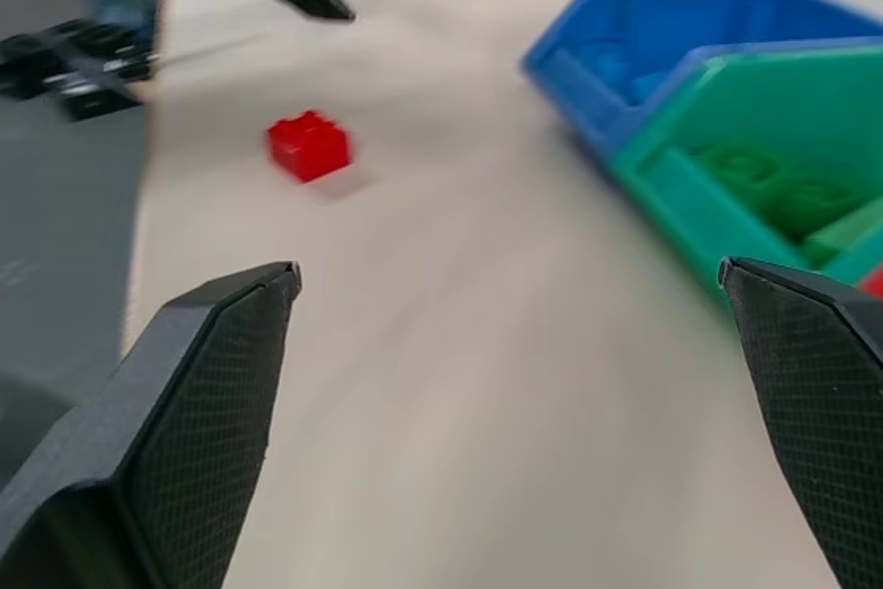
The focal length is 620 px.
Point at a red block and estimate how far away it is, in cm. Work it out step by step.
Location: (310, 145)
Opposite edges: (274, 158), (346, 133)
Apparent size = √((346 − 274)² + (158 − 133)²) = 76 px
Actual size ≈ 3.9 cm
Distance = focal length × actual size ÷ apparent size = 620 × 3.9 ÷ 76 = 31.8 cm
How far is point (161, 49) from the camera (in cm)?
44.0
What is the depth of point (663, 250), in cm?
28.0
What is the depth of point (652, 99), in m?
0.284
